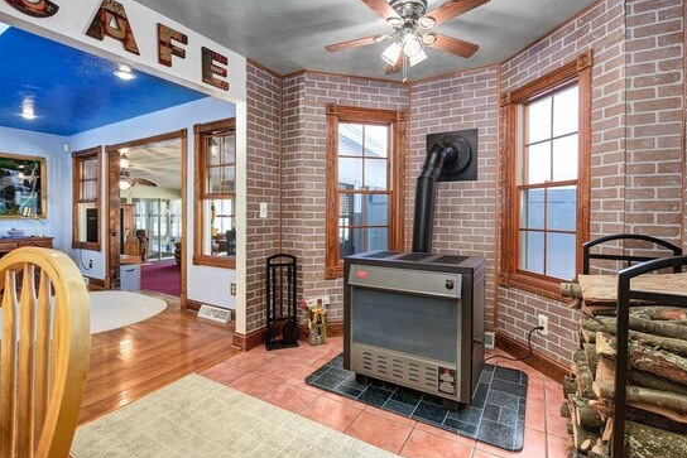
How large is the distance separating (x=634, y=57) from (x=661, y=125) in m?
0.45

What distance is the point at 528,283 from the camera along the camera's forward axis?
277 cm

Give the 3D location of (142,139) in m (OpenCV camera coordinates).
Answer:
(-2.80, -1.25, 4.72)

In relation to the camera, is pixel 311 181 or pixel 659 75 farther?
pixel 311 181

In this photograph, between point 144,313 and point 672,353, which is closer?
point 672,353

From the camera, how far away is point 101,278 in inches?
216

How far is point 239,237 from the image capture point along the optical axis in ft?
10.2

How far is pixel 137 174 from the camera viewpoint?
29.3ft

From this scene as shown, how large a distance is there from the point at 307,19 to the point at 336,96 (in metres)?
0.94

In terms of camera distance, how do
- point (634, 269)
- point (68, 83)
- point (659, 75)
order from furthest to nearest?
point (68, 83) → point (659, 75) → point (634, 269)

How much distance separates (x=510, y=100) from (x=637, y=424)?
8.47 feet

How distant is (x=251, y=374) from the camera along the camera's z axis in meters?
2.63

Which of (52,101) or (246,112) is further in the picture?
(52,101)

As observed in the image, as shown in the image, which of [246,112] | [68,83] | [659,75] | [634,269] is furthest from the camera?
[68,83]

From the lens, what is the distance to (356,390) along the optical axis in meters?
2.40

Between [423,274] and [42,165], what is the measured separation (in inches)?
261

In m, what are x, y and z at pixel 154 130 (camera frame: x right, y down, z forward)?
(-2.57, -1.34, 4.62)

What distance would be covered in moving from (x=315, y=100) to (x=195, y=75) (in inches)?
43.3

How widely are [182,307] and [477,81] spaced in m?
4.17

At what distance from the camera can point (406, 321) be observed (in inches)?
88.5

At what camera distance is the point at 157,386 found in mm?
2426

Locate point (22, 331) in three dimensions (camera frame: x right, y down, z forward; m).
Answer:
(-0.71, 0.23, 0.75)

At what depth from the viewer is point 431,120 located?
335cm
